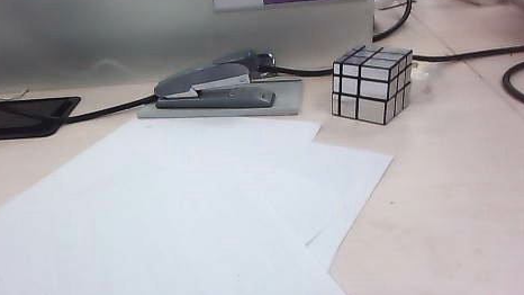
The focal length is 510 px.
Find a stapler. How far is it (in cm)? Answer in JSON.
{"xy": [219, 85], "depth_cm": 56.6}
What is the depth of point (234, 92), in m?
0.567
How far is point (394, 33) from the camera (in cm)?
74.1
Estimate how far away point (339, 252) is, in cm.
34.3
